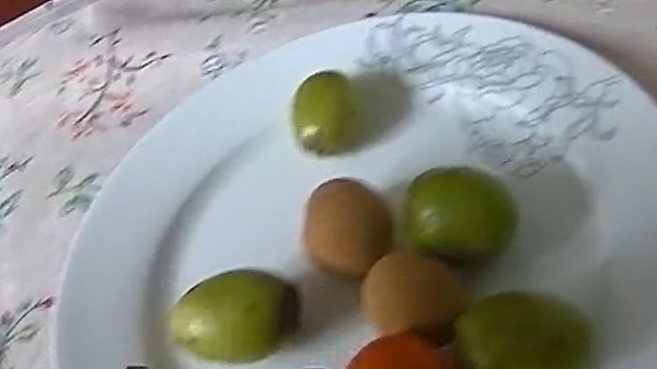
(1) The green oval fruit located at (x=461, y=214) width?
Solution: approximately 32 millimeters
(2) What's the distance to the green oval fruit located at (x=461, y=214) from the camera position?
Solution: approximately 214 millimeters
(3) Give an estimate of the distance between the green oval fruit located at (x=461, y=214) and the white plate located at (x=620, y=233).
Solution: approximately 49 millimeters
